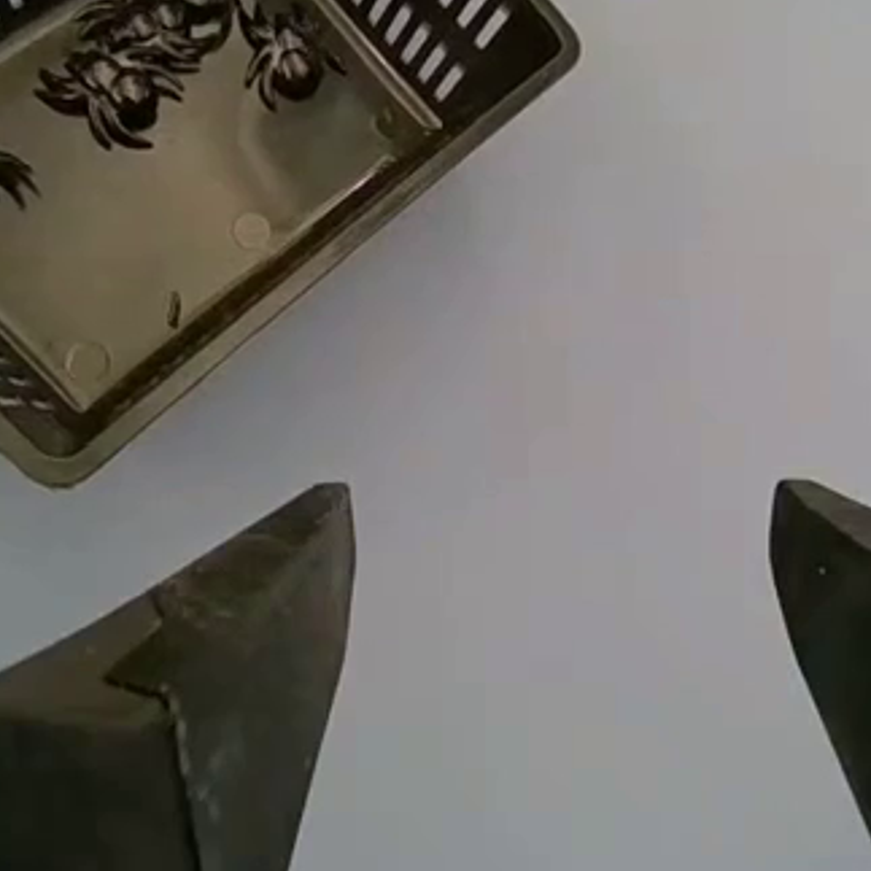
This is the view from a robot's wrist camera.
- Along the approach direction, how far must the gripper still advance to reach the black tray @ (111, 152)?
A) 0.042 metres
B) 0.074 metres
C) 0.131 metres
- C
- What move in the plane at right angles to the fingers makes the tool tip face the black tray @ (111, 152) head-on?
A) left by 0.103 metres; up by 0.034 metres
B) left by 0.103 metres; down by 0.034 metres
C) right by 0.103 metres; up by 0.034 metres
D) right by 0.103 metres; down by 0.034 metres
- A
